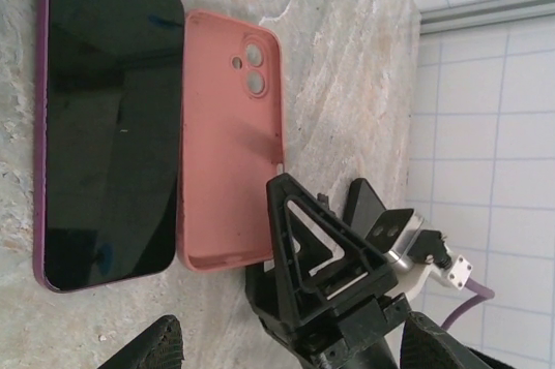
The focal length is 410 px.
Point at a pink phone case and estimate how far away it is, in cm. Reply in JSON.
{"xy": [231, 124], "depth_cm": 25.9}
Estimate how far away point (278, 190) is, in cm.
22.4
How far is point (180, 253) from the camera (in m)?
0.233
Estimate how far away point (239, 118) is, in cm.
26.6
